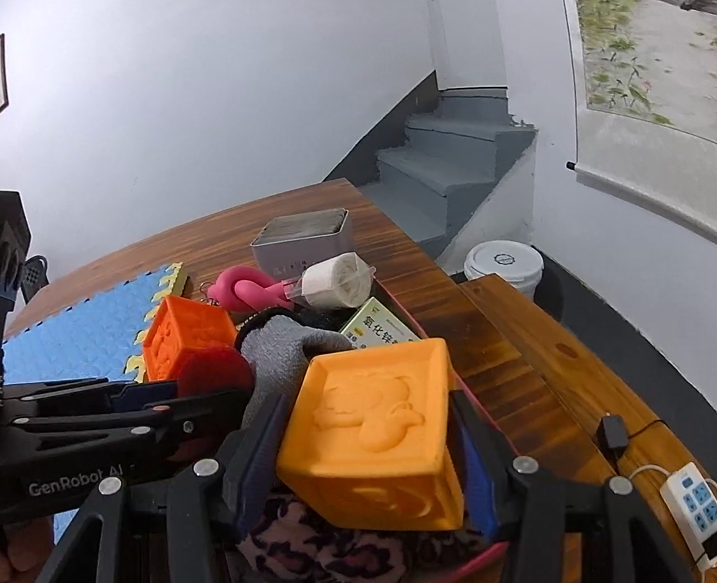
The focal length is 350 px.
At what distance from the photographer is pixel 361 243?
0.48m

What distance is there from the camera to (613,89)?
26.65 inches

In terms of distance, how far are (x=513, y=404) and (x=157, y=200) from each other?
213.1cm

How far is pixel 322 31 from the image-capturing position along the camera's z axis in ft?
5.05

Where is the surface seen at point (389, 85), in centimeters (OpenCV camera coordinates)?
(18.0, -123.4, 178.9)

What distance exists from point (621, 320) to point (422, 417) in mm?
1216

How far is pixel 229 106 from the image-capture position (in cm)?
163.7

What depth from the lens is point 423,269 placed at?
390 mm

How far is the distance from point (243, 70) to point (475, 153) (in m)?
1.32

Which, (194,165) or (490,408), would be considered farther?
(194,165)

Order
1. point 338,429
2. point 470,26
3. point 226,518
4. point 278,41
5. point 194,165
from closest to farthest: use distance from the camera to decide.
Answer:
point 226,518
point 338,429
point 470,26
point 278,41
point 194,165

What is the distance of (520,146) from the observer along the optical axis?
3.870 feet

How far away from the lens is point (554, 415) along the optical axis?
0.652 ft

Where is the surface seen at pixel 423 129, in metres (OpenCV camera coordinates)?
(0.351, -0.888, 1.708)

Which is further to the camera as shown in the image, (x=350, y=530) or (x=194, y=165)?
(x=194, y=165)

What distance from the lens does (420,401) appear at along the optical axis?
0.10 metres

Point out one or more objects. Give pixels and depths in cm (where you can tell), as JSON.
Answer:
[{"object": "power strip", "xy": [698, 501]}, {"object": "light orange embossed block", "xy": [379, 434], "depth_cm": 9.3}]

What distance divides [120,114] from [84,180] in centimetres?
46.4
